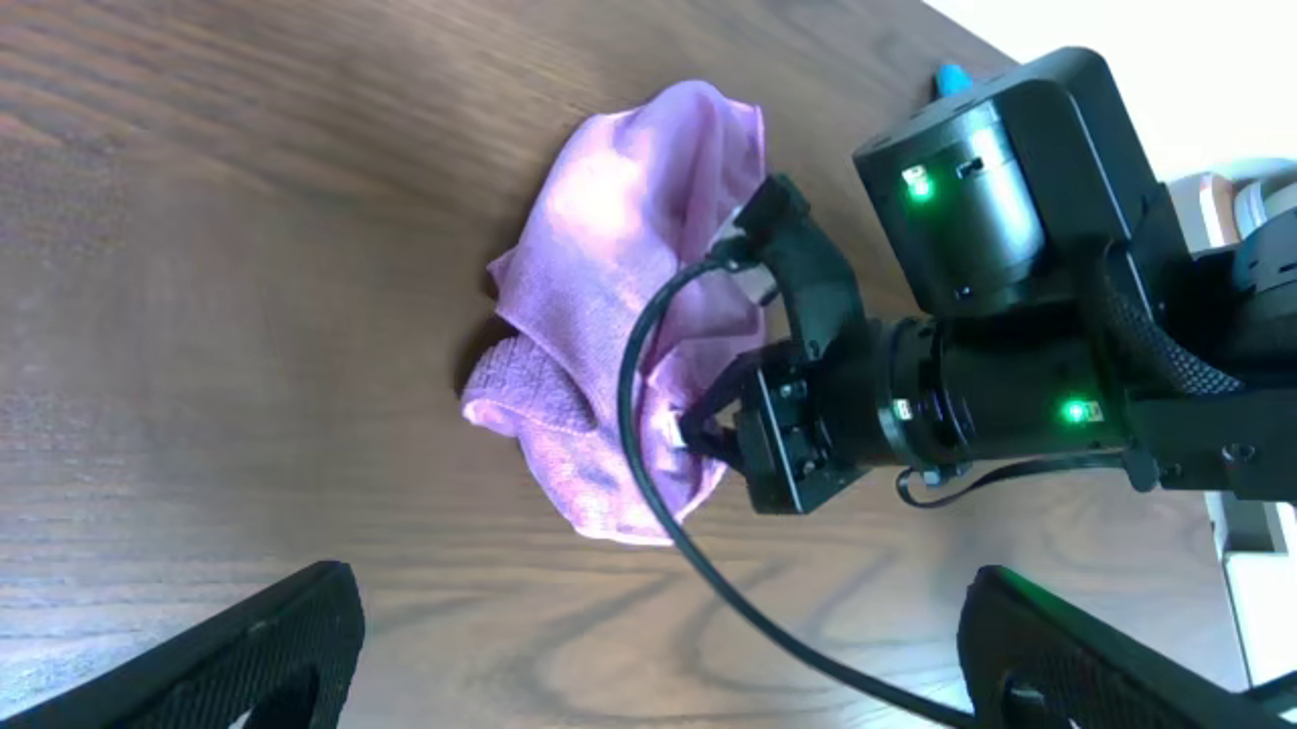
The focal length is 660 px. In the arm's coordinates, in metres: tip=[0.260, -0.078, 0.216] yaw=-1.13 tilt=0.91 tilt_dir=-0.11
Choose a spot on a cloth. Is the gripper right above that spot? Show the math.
Cloth: pixel (659, 169)
Where the gripper would land: (345, 567)
Error right in the picture ≈ 0.133 m
Error up in the picture ≈ 0.220 m
Picture right, in the arm's axes = (cos(yaw), sin(yaw)) = (cos(-1.13), sin(-1.13)) = (0.427, -0.904)
Picture up, in the arm's axes = (-sin(yaw), cos(yaw)) = (0.904, 0.427)
Move = error right · picture right + error up · picture up = 0.133 · (0.427, -0.904) + 0.220 · (0.904, 0.427) = (0.256, -0.026) m
New position = tip + move = (0.260, -0.078) + (0.256, -0.026) = (0.516, -0.104) m
Distance to move = √(0.256² + (-0.026)²) = 0.257 m
Lined up (within 0.02 m)? 0.257 ≥ 0.02, so no
